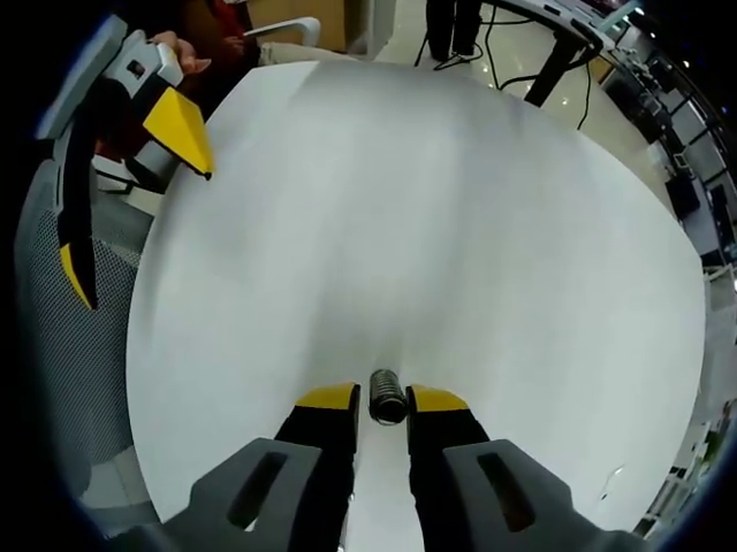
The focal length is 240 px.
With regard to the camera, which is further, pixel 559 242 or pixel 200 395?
pixel 559 242

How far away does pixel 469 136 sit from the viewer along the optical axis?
18.0cm

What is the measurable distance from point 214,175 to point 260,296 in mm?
126

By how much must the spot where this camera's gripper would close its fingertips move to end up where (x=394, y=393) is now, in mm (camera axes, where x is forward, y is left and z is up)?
(-25, -3, 12)

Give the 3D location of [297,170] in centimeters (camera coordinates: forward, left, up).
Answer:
(16.8, 6.2, 8.5)

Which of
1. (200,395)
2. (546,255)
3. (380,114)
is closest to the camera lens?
(200,395)

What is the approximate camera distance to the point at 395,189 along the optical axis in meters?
0.166

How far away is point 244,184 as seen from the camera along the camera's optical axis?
0.542 ft

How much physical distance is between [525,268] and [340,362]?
14.6cm

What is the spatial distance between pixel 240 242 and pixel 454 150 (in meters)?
0.184

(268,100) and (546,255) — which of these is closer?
(546,255)

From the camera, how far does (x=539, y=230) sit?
6.48 inches

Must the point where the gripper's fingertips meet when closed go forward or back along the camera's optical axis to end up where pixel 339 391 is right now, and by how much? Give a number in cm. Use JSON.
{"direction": "back", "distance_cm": 2.9}

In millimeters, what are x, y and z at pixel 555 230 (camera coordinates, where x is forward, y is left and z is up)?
(166, -152, 43)

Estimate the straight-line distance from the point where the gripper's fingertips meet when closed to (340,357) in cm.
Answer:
3.6

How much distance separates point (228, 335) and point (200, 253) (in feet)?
0.228

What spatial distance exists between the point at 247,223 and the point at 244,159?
6.8 cm

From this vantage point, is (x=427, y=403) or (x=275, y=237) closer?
(x=427, y=403)

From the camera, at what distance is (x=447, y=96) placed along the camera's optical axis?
0.631 ft

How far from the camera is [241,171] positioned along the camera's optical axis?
168 millimetres

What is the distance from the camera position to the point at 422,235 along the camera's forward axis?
16.0cm

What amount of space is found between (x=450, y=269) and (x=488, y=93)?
0.750 feet

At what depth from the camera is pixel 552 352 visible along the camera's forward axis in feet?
0.479

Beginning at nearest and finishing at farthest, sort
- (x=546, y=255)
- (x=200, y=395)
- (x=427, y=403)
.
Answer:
(x=427, y=403), (x=200, y=395), (x=546, y=255)

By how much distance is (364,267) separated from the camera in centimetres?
15.4

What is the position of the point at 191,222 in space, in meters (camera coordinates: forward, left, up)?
(0.158, 0.158, 0.050)

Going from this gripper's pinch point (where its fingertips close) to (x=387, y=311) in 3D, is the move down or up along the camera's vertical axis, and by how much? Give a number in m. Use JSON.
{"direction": "up", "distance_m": 0.043}
